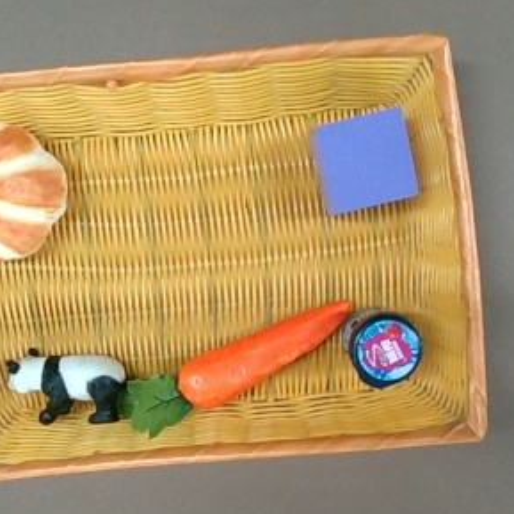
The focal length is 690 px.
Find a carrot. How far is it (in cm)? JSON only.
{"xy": [219, 374], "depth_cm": 51.0}
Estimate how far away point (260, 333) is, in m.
0.524
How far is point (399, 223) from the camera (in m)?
0.526
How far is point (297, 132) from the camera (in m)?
0.525
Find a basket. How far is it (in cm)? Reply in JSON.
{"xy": [196, 235], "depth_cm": 53.4}
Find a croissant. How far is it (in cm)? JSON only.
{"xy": [22, 175], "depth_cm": 48.3}
